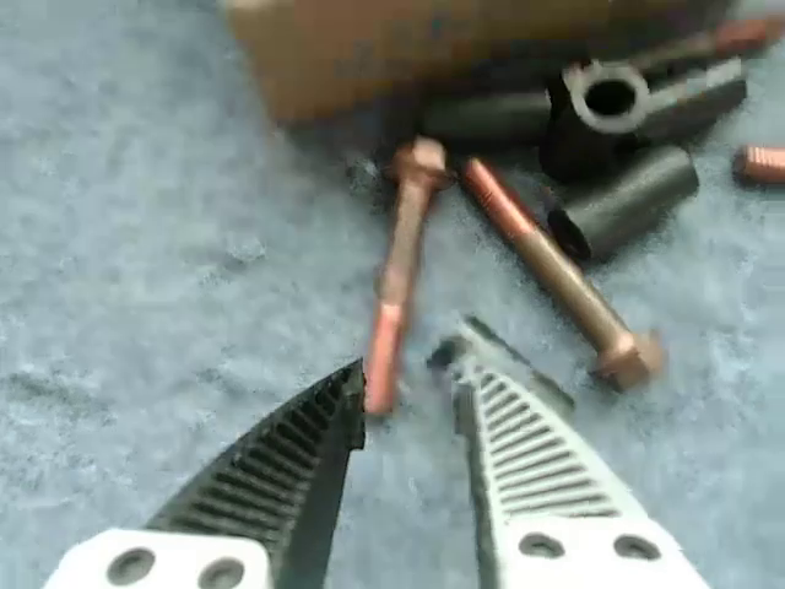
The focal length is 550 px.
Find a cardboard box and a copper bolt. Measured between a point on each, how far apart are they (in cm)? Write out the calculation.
Cardboard box: pixel (325, 55), depth ≈ 12.1 cm
Copper bolt: pixel (631, 356), depth ≈ 12.0 cm
Gap in the image plane ≈ 9.3 cm
Depth gap = 12.1 − 12.0 = 0.1 cm
Total distance = √(gap in the image plane² + depth gap²) = √(9.3² + 0.1²) = 9.3 cm
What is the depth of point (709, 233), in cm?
13.4
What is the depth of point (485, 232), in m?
0.138
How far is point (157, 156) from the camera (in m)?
0.145
